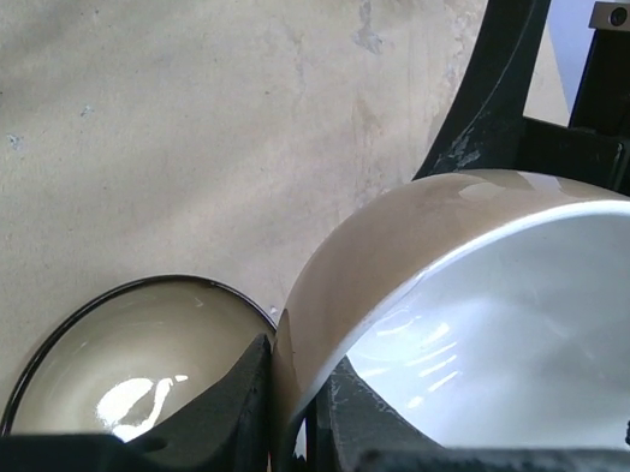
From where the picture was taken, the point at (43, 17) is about 25 cm away.
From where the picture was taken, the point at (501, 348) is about 16 cm away.
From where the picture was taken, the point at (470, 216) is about 10 cm away.
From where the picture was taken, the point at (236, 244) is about 31 cm away.
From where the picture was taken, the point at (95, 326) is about 20 cm away.
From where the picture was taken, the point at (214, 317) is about 23 cm away.
